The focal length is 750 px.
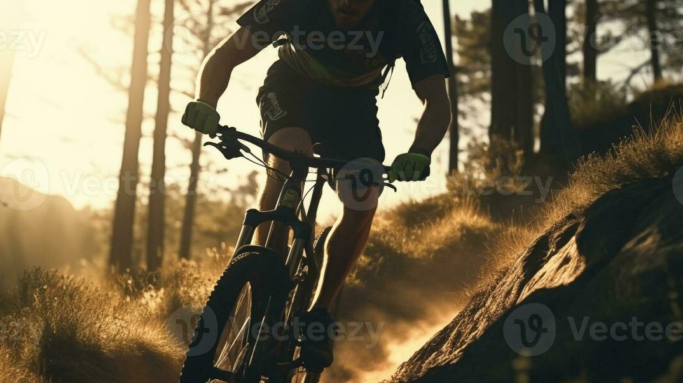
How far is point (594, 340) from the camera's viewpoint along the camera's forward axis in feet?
10.6

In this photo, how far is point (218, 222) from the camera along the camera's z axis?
138ft

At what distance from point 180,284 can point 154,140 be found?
1154 centimetres

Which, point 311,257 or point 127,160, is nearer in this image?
point 311,257

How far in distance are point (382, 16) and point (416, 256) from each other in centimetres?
602

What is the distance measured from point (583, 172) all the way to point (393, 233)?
5.63 metres

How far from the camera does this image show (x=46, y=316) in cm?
607

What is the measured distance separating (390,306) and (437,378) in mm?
5030

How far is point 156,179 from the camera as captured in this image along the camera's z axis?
20.0 meters

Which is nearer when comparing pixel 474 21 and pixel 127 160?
pixel 127 160

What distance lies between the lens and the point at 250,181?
33177 millimetres

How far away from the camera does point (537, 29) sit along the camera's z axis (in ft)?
44.7

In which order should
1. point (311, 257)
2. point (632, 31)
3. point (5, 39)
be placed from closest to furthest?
point (311, 257)
point (5, 39)
point (632, 31)

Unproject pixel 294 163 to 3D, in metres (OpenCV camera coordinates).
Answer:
(-0.25, -0.15, 4.07)

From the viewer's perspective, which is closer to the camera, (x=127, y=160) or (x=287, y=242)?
(x=287, y=242)

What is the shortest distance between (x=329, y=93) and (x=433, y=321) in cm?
443

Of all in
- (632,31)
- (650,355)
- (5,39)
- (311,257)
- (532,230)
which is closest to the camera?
(650,355)

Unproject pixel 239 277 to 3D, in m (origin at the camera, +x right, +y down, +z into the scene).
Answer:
(-0.52, 0.43, 3.79)

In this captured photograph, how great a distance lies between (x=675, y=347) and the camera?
2.96 m

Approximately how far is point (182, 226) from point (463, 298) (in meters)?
22.4

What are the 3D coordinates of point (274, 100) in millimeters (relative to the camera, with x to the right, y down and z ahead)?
(-417, -560, 4674)

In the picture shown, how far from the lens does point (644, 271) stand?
3.39 metres

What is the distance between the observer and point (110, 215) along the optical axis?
3505 cm
